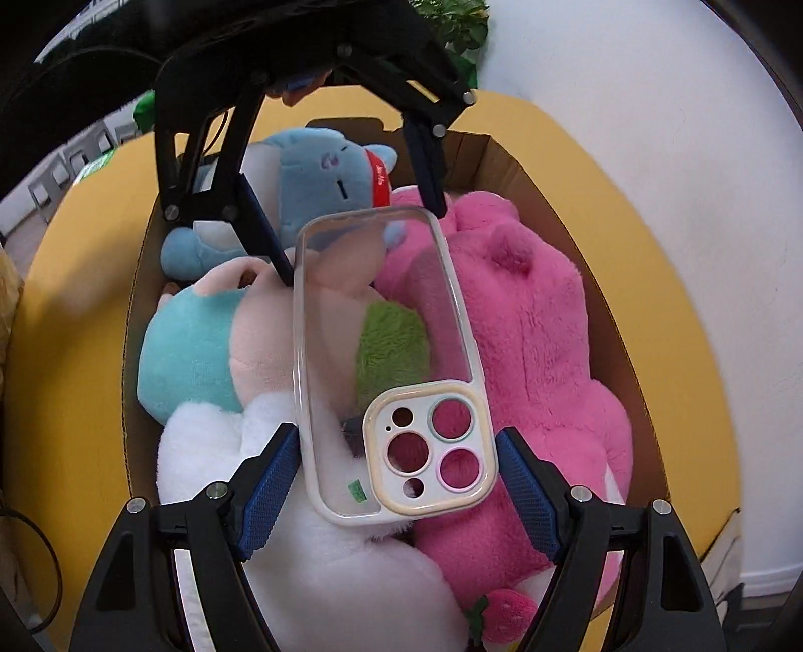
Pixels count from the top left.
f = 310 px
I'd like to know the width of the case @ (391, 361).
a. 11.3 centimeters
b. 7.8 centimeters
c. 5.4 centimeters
b
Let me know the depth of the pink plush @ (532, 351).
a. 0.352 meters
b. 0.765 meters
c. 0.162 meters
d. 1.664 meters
c
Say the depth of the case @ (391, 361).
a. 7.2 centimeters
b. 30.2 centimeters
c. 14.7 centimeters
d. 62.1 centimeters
c
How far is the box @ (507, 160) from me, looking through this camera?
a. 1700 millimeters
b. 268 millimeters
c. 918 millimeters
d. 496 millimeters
b
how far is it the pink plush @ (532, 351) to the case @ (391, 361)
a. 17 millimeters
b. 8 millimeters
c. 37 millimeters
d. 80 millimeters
d
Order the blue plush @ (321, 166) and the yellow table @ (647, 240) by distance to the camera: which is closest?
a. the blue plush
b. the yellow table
a
